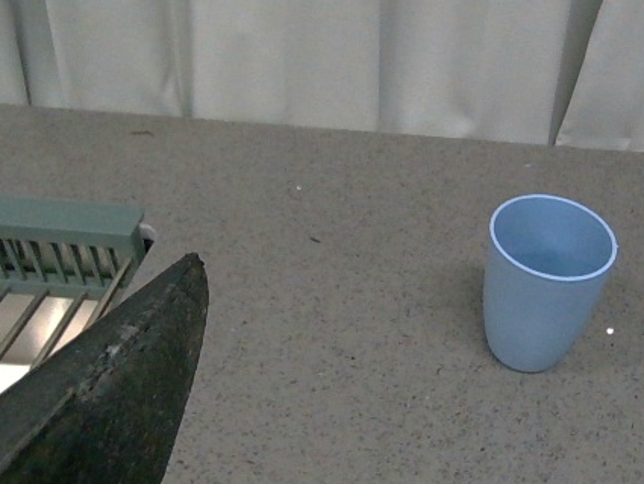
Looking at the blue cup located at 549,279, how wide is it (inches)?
Best guess: 2.8 in.

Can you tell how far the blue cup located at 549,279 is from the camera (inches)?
Approximately 13.3 in.

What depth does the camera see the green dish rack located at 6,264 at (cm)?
About 49.5 cm.

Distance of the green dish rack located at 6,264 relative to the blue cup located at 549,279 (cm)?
Roughly 43.6 cm in a straight line.

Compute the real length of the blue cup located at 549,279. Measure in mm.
Best guess, 116 mm.

